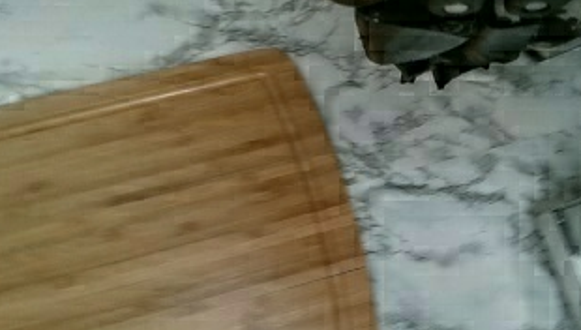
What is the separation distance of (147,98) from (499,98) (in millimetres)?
254

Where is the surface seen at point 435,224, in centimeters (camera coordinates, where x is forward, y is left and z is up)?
(40.2, -10.2, -4.2)

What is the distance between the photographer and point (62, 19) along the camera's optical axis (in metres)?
0.44

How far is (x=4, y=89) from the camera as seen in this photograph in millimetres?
424

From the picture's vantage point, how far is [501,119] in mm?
420

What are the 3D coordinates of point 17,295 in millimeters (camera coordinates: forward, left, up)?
(373, 170, -82)

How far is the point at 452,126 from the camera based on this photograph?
0.42 metres

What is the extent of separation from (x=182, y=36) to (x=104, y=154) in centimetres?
10.7

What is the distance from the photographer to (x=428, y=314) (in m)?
0.39

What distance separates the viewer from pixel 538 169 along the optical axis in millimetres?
411

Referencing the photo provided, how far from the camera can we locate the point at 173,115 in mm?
401

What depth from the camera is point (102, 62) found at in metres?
0.43

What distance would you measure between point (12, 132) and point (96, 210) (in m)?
0.08

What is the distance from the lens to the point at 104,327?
36.8 centimetres

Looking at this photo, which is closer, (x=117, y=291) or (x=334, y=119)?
(x=117, y=291)

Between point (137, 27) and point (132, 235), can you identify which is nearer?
point (132, 235)

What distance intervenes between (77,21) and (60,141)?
0.10m

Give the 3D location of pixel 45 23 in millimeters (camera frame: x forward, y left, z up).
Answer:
(438, 178, 103)

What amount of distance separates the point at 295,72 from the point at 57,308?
218 millimetres

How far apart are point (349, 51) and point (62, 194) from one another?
22.3 cm
